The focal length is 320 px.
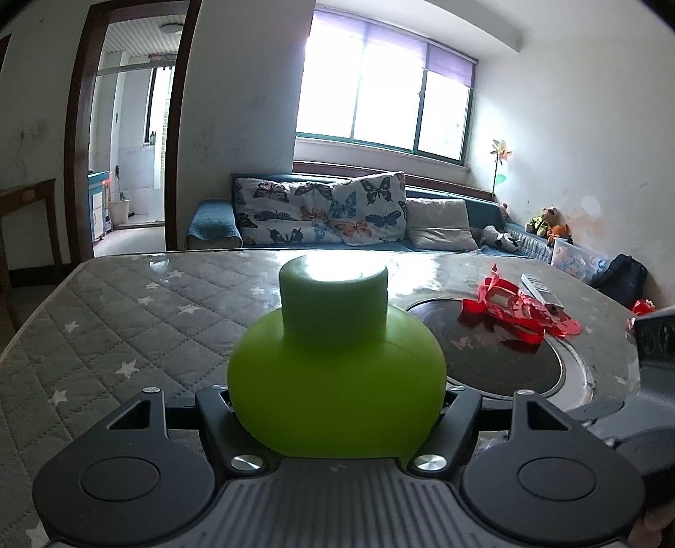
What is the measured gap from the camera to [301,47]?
150.0cm

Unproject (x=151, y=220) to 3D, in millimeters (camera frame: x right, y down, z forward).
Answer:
(-2183, -916, 3111)

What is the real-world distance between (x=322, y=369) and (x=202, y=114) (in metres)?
2.006

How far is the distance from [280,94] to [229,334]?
6.144ft

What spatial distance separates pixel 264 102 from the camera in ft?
5.303

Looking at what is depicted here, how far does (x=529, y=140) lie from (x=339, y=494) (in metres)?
3.013

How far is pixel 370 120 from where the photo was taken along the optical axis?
2.539 metres

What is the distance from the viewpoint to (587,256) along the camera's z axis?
1667mm

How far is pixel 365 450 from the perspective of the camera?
0.247 feet

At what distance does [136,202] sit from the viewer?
3.218 meters

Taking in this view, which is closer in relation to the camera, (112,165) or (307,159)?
(307,159)

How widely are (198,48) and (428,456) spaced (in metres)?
2.147

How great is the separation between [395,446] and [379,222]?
1.918m

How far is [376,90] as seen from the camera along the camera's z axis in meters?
2.415

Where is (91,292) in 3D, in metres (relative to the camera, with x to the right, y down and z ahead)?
(-0.331, -0.009, 0.325)

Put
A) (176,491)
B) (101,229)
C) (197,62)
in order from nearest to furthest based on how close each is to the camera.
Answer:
(176,491) < (197,62) < (101,229)

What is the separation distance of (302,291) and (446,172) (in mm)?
3286

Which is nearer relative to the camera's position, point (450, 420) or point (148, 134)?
point (450, 420)

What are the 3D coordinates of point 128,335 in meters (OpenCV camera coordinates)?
(-0.211, 0.036, 0.265)

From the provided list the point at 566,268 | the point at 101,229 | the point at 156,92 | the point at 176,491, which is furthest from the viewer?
the point at 156,92

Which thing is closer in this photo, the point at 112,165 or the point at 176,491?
the point at 176,491

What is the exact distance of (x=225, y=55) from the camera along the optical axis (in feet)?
4.514

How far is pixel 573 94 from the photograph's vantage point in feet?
5.174
